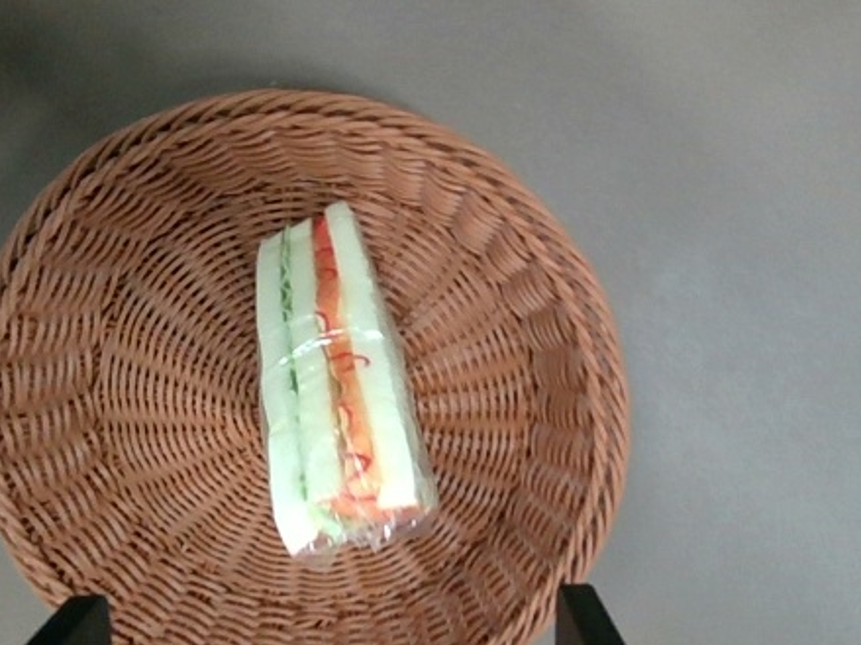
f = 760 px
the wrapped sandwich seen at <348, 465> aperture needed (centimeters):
6
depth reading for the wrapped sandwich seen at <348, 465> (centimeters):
27
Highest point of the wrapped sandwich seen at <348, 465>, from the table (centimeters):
13
